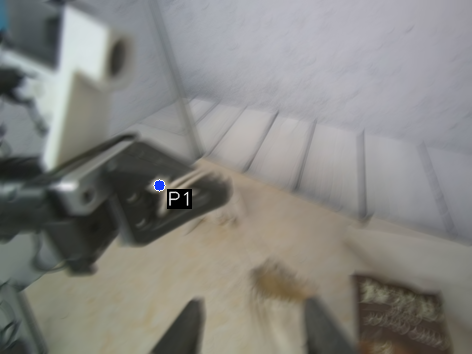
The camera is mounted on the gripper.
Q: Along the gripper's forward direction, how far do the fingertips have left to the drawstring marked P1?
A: around 54 millimeters
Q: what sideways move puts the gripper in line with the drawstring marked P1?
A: left by 62 millimeters
